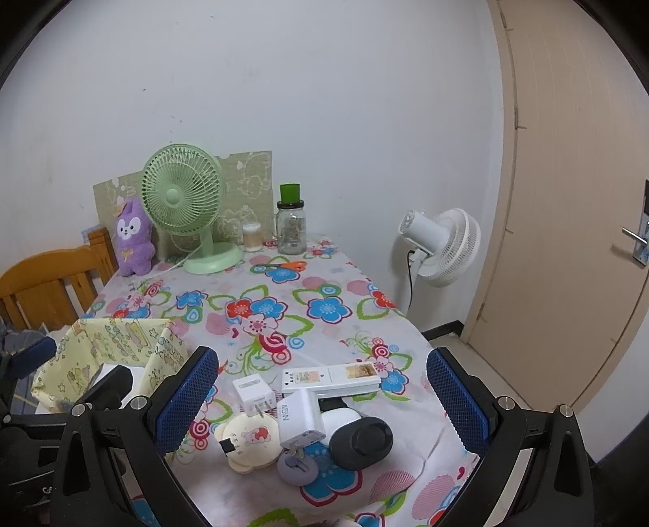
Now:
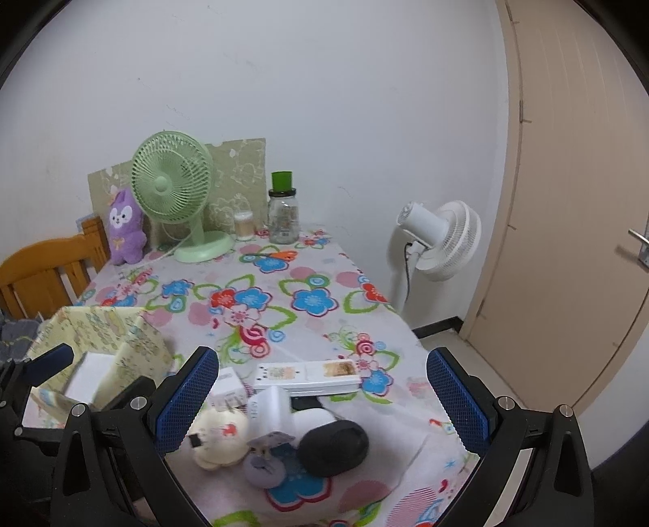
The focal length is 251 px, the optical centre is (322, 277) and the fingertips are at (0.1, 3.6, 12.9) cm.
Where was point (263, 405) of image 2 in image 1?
[293, 407]
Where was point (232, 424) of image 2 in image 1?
[263, 427]
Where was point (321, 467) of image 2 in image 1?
[351, 461]
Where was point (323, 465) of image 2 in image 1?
[353, 459]
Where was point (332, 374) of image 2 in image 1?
[354, 376]
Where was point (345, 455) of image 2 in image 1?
[372, 448]
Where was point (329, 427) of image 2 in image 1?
[356, 424]
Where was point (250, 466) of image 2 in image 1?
[284, 465]
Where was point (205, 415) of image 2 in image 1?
[235, 420]
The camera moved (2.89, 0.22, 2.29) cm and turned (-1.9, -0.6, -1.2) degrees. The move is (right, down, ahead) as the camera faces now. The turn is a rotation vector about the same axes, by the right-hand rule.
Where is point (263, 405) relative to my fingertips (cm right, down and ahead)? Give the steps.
Match in image 1: (293, 407)
Lens distortion: too large to triangulate
Depth by eye ≈ 22.1 cm
Right of the camera ≈ -5.9 cm
Down from the camera ≈ 12.7 cm
From the fingertips = (right, down, depth) − fingertips = (-5.9, 12.7, 22.1) − (0.1, 3.6, 12.9) = (-6.0, 9.1, 9.2) cm
Is that point where the fingertips would close? no
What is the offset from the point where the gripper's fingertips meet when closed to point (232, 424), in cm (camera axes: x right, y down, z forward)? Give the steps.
Match in image 1: (263, 427)
Lens distortion: too large to triangulate
Depth by eye ≈ 22.3 cm
Right of the camera ≈ -9.7 cm
Down from the camera ≈ 15.8 cm
From the fingertips = (right, down, depth) − fingertips = (-9.7, 15.8, 22.3) − (0.1, 3.6, 12.9) = (-9.8, 12.2, 9.4) cm
Is that point where the fingertips would close? no
